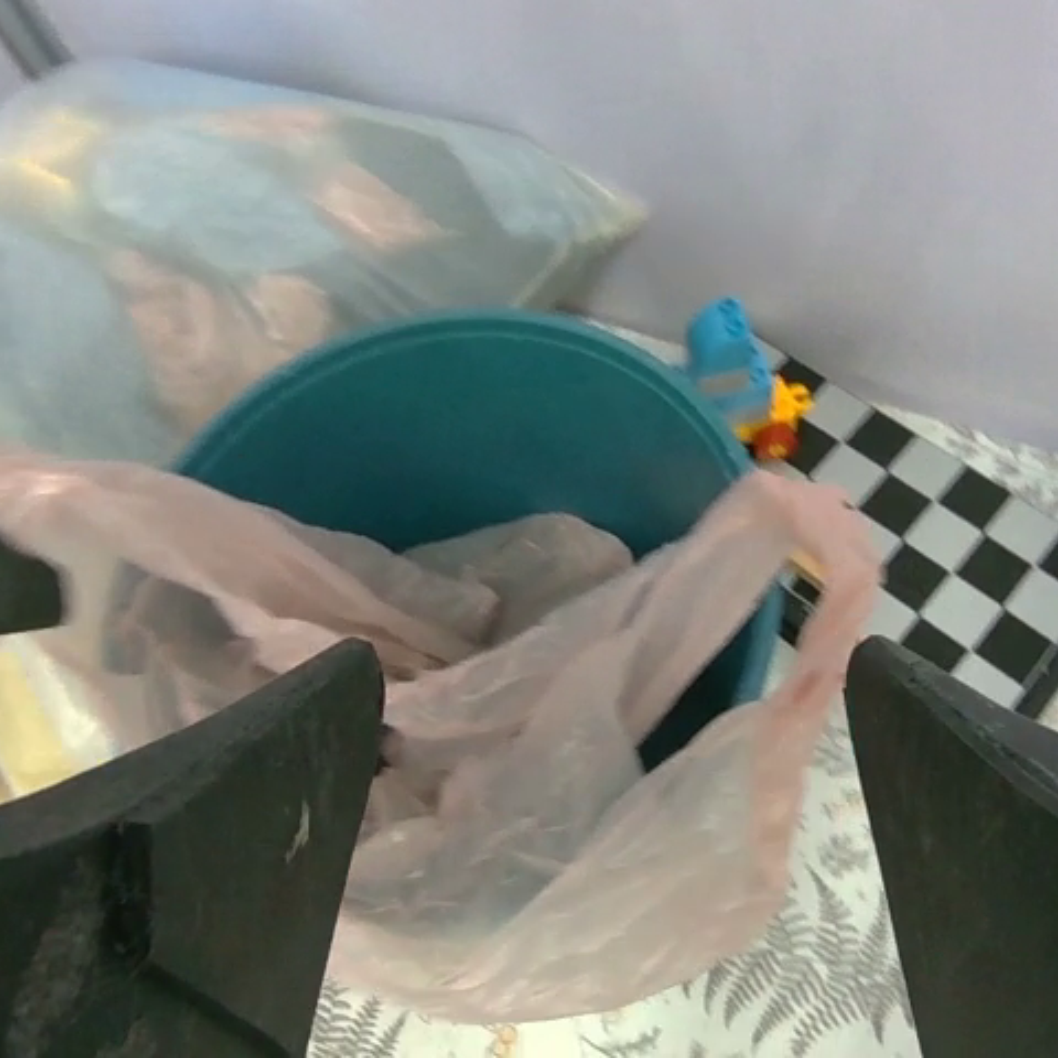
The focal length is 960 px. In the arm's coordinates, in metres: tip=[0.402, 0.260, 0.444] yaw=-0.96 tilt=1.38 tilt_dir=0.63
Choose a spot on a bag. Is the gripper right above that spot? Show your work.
Bag: at (600, 750)
Where the gripper would land: (651, 797)
Error right in the picture ≈ -0.015 m
Error up in the picture ≈ 0.019 m
Picture right, in the arm's axes = (cos(yaw), sin(yaw)) = (cos(-0.96), sin(-0.96)) = (0.574, -0.819)
Picture up, in the arm's axes = (-sin(yaw), cos(yaw)) = (0.819, 0.574)
Move = error right · picture right + error up · picture up = -0.015 · (0.574, -0.819) + 0.019 · (0.819, 0.574) = (0.007, 0.023) m
Target = tip + move = (0.402, 0.260) + (0.007, 0.023) = (0.409, 0.283) m
Length of the move = √(0.007² + 0.023²) = 0.024 m
Lined up (within 0.02 m)? 0.024 ≥ 0.02, so no
